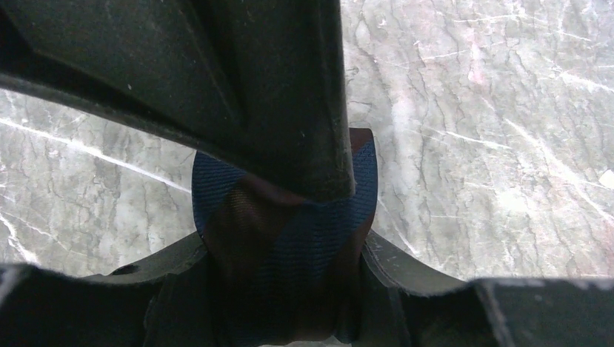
Q: How much deeper does pixel column 101, row 128 sit in the image than pixel column 297, row 181? I need it in metres.
A: 0.086 m
Q: Identify the one closer to the camera: pixel column 531, row 86 or pixel column 422, row 327.
A: Pixel column 422, row 327
Q: Guess how far pixel column 483, row 125 is from the lens. I need it in metres.
A: 0.162 m
Q: How much distance separates the camera from pixel column 301, row 220? I need it in metres.
A: 0.092 m
Q: From where this photo was taken, how far away is pixel column 269, row 231? I need it in metres.
A: 0.092 m
Q: what's the real distance pixel column 422, row 327 to pixel column 269, row 231
I need it in metres.
A: 0.050 m
